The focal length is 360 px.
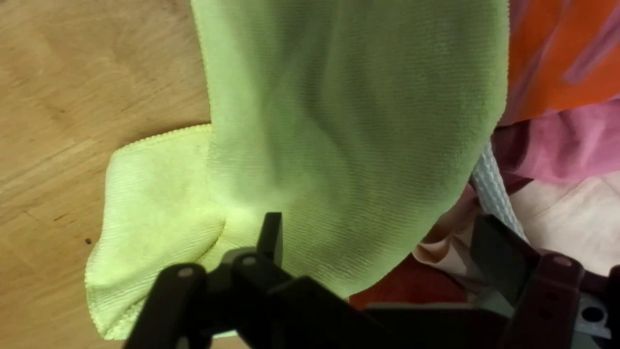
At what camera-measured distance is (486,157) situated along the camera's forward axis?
0.172 meters

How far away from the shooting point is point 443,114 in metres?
0.133

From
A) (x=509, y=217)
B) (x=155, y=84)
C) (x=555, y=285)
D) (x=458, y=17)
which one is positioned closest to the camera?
(x=555, y=285)

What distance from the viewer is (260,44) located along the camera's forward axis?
0.598 feet

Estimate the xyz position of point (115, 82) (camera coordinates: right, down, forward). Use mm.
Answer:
(-112, -53, 202)

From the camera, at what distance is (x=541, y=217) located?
18.5cm

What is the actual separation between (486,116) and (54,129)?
9.17 inches

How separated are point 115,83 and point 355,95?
0.139 m

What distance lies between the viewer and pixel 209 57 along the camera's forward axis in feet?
0.620

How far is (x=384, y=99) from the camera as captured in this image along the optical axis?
14.9 cm

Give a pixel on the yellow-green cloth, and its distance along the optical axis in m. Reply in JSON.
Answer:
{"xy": [349, 131], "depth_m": 0.166}

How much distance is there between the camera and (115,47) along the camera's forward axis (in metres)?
0.193

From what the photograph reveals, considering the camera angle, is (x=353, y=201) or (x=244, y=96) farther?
(x=244, y=96)

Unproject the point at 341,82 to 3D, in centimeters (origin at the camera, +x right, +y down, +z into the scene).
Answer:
(1.4, -4.3, 16.4)

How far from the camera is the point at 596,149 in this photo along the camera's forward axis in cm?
16.8

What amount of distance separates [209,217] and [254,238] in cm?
3.3

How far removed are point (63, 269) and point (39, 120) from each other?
0.377 ft

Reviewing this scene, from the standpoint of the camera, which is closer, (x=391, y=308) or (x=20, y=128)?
(x=391, y=308)
